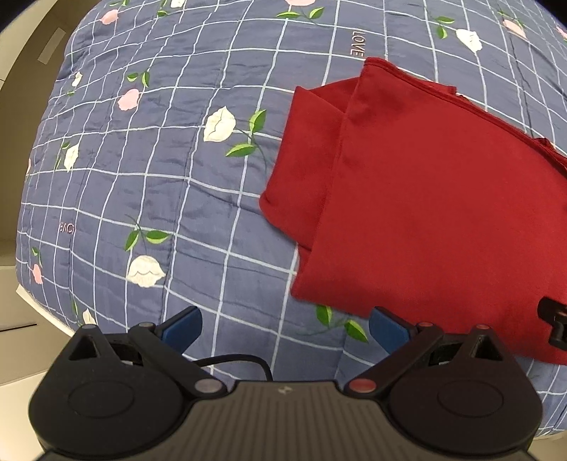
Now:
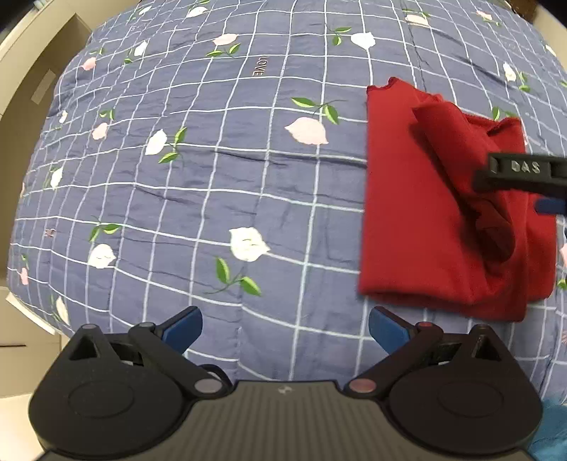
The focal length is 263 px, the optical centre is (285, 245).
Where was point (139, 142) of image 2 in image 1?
[190, 120]
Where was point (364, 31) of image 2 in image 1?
[468, 28]
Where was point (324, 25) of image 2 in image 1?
[424, 8]
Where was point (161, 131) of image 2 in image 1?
[225, 110]
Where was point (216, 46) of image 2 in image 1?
[290, 6]
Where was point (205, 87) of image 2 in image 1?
[282, 56]
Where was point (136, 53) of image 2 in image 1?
[174, 5]
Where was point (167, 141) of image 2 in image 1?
[237, 127]
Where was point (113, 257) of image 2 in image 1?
[162, 274]
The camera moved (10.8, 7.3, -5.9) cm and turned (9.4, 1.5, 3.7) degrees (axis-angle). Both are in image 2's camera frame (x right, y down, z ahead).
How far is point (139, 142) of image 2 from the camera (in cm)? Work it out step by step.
Same point in image 1: (190, 120)
Lens distortion: too large to triangulate
Depth by eye ≈ 36.2 cm
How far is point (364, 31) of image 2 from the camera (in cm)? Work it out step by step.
Same point in image 1: (468, 28)
Lens distortion: too large to triangulate
Depth by eye ≈ 32.9 cm
